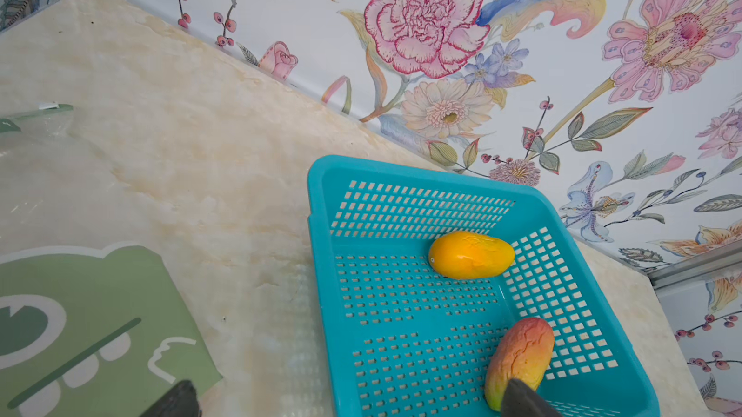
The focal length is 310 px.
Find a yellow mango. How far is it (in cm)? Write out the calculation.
Location: (468, 255)
Edges: (469, 278), (473, 233)
Size in pixels = sqrt((473 - 469)^2 + (278 - 233)^2) = 45 px
Physical size: about 5.3 cm
Distance = focal length * physical size / size in pixels = 310 * 5.3 / 45 = 36.5 cm
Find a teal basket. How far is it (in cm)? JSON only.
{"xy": [416, 327], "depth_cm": 35.5}
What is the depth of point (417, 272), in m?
0.395
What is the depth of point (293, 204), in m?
0.369
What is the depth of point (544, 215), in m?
0.414
